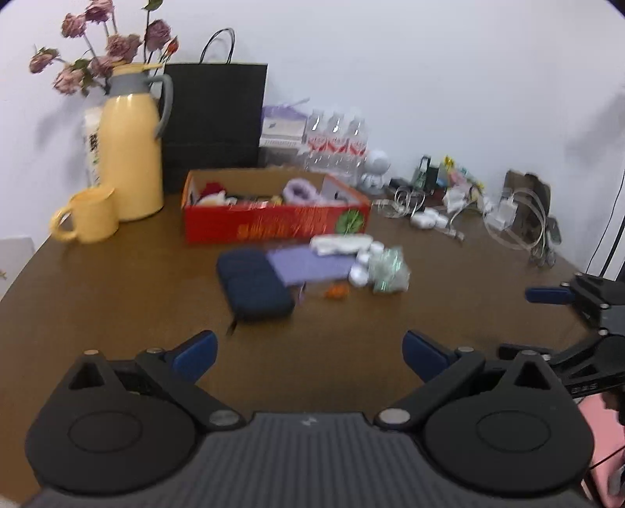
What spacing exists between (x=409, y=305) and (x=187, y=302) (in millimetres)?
290

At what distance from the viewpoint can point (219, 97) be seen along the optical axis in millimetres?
562

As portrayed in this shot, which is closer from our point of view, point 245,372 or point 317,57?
point 245,372

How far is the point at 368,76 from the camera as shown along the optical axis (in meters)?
0.707

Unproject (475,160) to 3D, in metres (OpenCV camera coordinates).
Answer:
(0.636, -0.386, 0.950)

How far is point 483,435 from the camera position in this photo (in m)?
0.046

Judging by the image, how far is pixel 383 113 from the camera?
779 mm

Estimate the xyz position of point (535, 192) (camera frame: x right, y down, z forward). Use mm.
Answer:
(1067, -324, 1051)

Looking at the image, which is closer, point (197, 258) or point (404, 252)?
point (197, 258)

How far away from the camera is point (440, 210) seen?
79.9cm

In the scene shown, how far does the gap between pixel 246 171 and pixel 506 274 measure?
60.1 cm

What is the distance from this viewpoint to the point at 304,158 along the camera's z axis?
675 mm

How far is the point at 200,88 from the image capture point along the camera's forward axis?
0.540 metres

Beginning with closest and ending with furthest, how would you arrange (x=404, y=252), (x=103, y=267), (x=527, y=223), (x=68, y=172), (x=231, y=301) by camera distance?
(x=231, y=301)
(x=103, y=267)
(x=404, y=252)
(x=68, y=172)
(x=527, y=223)

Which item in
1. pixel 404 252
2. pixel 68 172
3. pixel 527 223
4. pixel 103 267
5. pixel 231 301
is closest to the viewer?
pixel 231 301

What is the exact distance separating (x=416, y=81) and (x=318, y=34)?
34.0 cm

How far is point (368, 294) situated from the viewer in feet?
1.294

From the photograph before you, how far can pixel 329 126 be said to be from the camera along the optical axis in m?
0.750

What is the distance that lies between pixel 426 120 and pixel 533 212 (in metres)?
0.736

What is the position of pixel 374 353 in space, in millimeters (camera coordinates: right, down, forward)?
(68, 101, 299)

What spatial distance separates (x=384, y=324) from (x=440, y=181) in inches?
29.18

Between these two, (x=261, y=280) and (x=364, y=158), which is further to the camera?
(x=364, y=158)

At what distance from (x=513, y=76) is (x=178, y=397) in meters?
1.356
